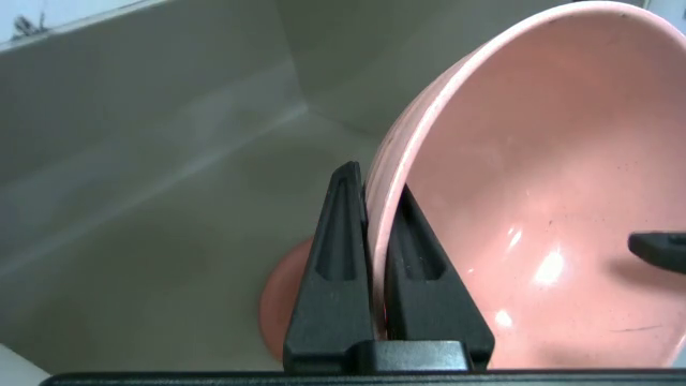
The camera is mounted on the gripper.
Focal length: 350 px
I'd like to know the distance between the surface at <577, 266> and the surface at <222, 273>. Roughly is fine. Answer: 14 in
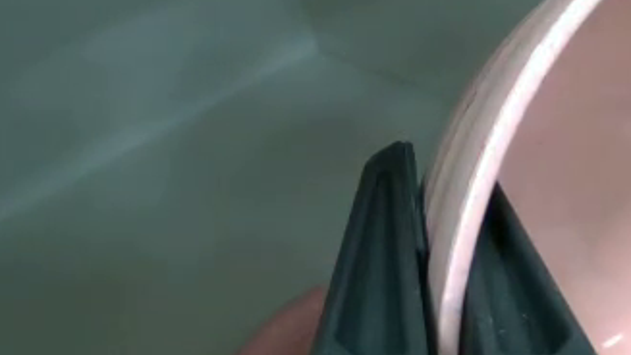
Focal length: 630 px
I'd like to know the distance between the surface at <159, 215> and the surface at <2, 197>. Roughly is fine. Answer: 5 in
